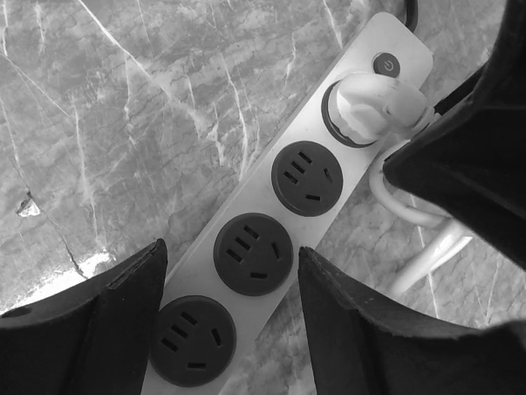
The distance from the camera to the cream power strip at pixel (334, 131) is 170 millimeters.
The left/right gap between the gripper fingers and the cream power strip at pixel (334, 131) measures 49 millimeters right.
